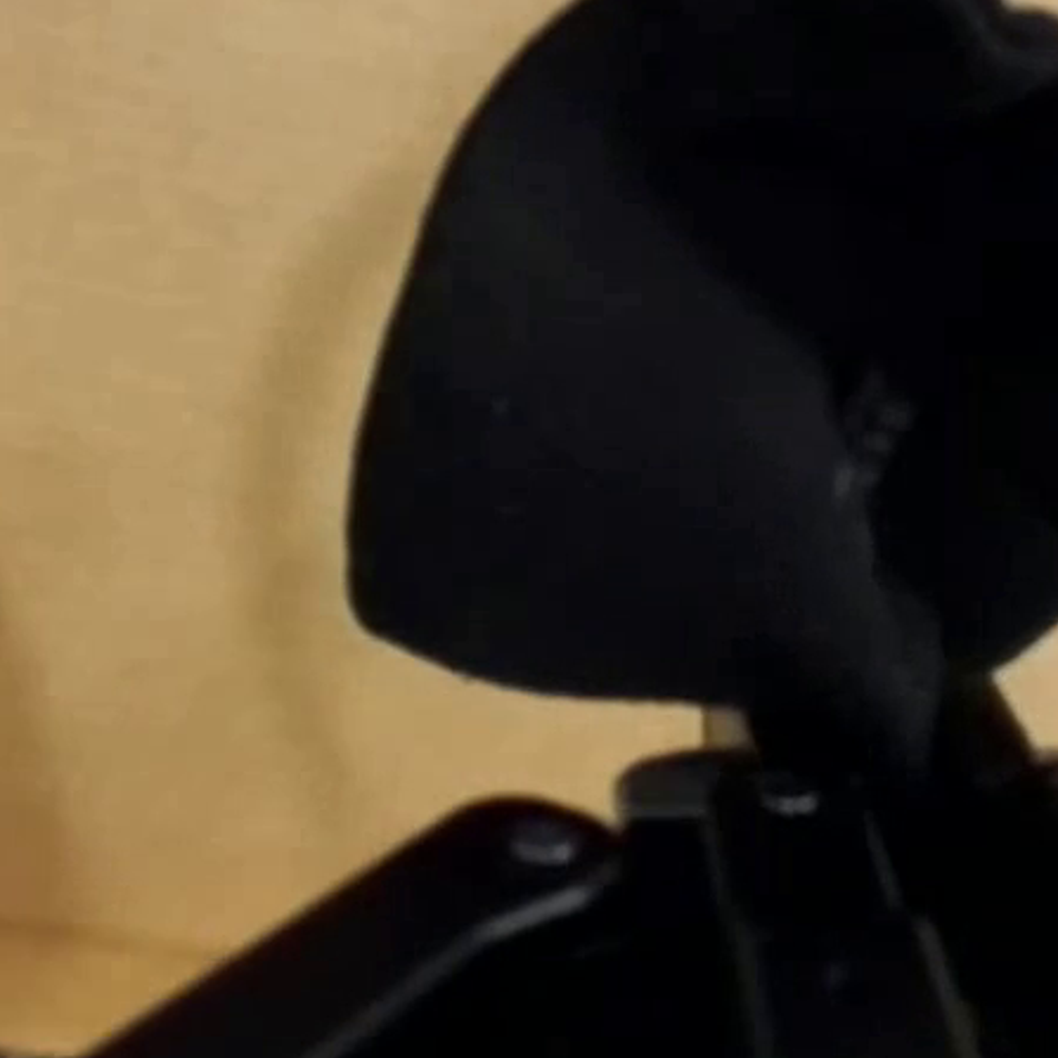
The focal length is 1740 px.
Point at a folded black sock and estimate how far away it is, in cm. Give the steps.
Position in the image: (623, 422)
Edges: (480, 103), (1043, 634)
Size in pixels = sqrt((1043 - 480)^2 + (634 - 103)^2) = 774 px
True size ≈ 6.5 cm
Distance = focal length * true size / size in pixels = 1740 * 6.5 / 774 = 14.6 cm
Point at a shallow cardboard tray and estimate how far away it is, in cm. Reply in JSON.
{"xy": [124, 491], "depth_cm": 38.3}
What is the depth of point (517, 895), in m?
0.116
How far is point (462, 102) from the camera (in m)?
0.357
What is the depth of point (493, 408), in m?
0.136
